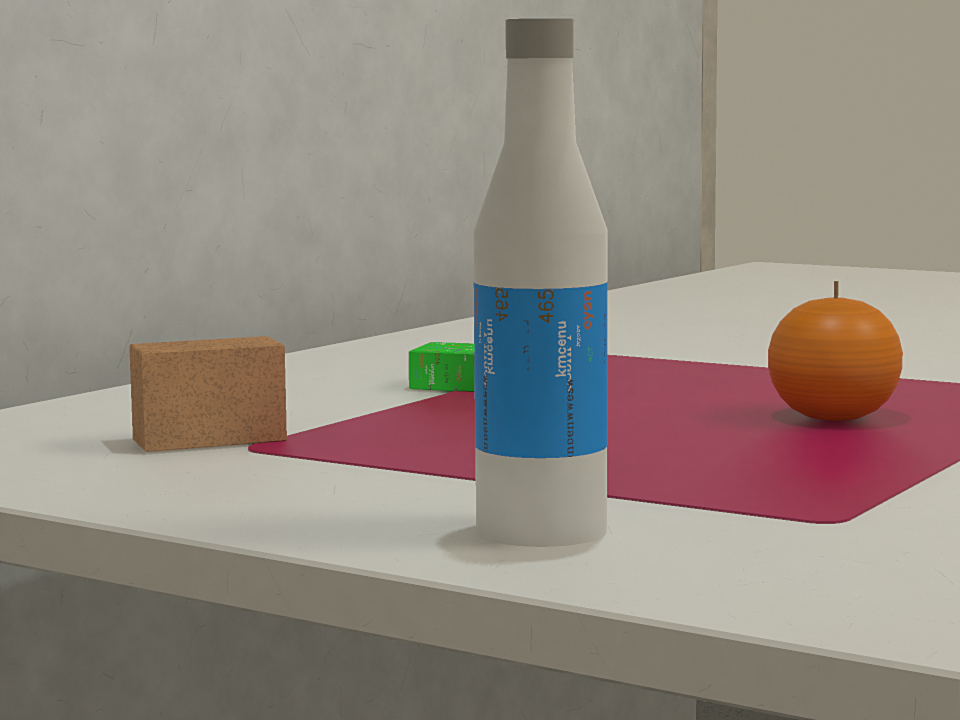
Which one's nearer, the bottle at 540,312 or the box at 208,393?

The bottle

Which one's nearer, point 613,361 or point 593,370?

Point 593,370

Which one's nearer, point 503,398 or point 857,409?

Point 503,398

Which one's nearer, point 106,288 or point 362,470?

Point 362,470

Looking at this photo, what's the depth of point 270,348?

107.2 cm

